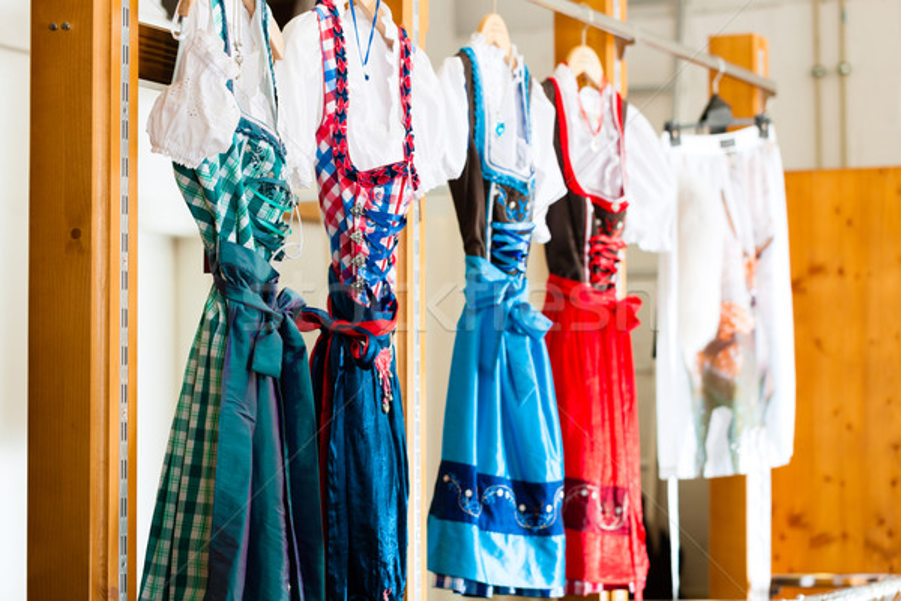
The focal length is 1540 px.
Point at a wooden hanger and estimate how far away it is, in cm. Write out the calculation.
Pixel: (586, 63)
Endpoints: (583, 29), (596, 86)
Size in pixels = sqrt((596 - 583)^2 + (86 - 29)^2) = 58 px
Real size: about 13.2 cm
Distance from the camera = focal length * real size / size in pixels = 1540 * 13.2 / 58 = 350.5 cm
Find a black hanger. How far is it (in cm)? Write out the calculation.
Pixel: (717, 116)
Endpoints: (664, 125), (768, 114)
Size in pixels = sqrt((768 - 664)^2 + (125 - 114)^2) = 105 px
Real size: about 26.9 cm
Distance from the camera = focal length * real size / size in pixels = 1540 * 26.9 / 105 = 394.5 cm
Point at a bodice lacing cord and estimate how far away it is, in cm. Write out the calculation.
Pixel: (604, 260)
Endpoints: (601, 289), (607, 236)
Size in pixels = sqrt((607 - 601)^2 + (289 - 236)^2) = 53 px
Real size: about 11.7 cm
Distance from the camera = focal length * real size / size in pixels = 1540 * 11.7 / 53 = 340.0 cm
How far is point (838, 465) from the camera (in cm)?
417.1
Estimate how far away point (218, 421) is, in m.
2.626
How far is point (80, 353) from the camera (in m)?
2.564
